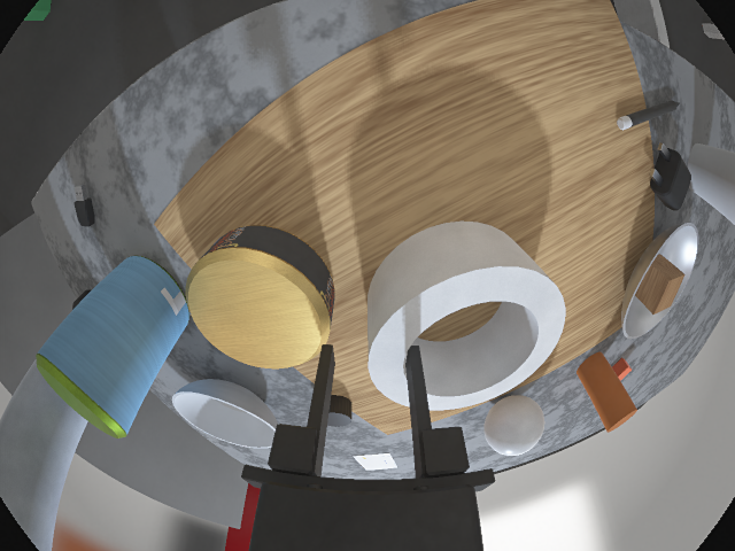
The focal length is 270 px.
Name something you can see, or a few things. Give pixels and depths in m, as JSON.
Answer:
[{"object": "cap", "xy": [339, 411], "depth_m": 0.212}, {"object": "plug", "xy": [84, 207], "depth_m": 0.111}, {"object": "can", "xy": [262, 297], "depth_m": 0.120}, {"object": "bowl", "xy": [224, 414], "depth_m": 0.244}, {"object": "ball", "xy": [513, 425], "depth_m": 0.196}, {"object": "block", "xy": [659, 285], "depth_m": 0.124}]

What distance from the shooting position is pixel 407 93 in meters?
0.10

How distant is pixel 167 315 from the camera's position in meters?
0.14

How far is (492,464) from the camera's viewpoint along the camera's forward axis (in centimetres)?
41.2

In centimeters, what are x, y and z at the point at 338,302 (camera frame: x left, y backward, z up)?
(1.8, -16.6, -1.7)

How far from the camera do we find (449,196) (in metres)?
0.13

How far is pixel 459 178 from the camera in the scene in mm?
124

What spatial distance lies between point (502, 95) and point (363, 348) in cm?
18.3

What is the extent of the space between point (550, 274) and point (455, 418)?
7.76 inches

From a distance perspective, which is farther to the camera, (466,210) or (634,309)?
(634,309)

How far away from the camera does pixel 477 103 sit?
10.3cm

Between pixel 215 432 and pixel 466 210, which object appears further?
pixel 215 432

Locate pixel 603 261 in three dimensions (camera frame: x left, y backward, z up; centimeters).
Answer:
(-18.4, -15.1, 1.1)

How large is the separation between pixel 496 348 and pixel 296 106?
183 millimetres

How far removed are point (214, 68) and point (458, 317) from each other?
21.1cm

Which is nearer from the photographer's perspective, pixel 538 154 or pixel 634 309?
pixel 538 154

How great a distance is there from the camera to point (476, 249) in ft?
0.36

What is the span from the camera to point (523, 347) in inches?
5.40
